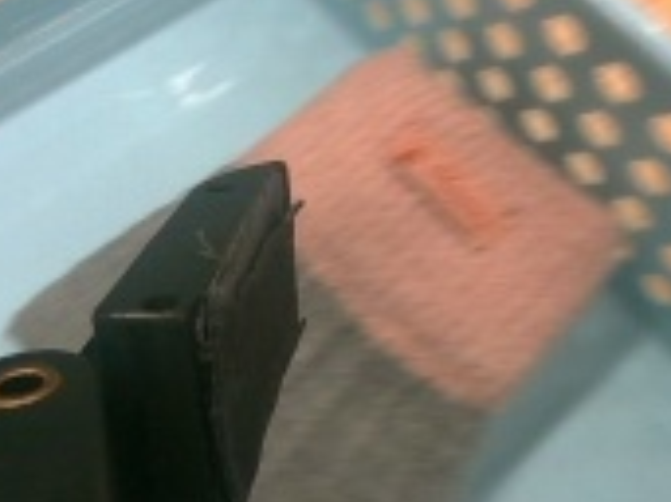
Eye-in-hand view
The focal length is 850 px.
pixel of the small red tag: 445,190
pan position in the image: Not visible.
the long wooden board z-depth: Not in view.
point 1,268 z-depth: 237mm.
depth at point 402,429: 190mm.
